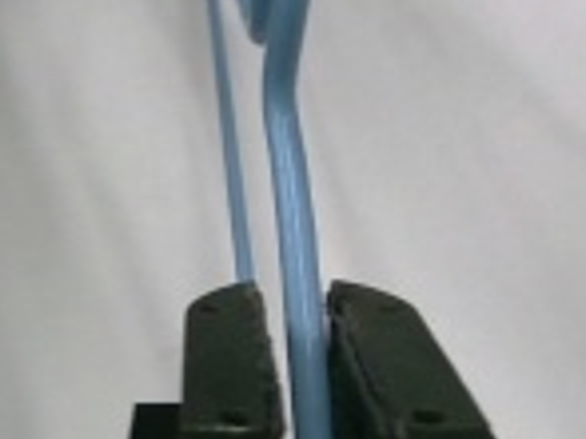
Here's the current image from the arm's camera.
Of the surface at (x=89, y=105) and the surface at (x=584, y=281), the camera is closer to the surface at (x=584, y=281).
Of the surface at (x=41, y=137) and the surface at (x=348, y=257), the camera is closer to the surface at (x=348, y=257).
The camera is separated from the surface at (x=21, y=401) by 0.249 meters.
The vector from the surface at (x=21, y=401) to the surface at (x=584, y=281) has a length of 0.164 meters.
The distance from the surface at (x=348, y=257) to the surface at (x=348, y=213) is 0.015 meters.
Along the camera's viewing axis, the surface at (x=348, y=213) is 0.268 meters out.
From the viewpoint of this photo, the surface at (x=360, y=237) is 0.263 meters away.
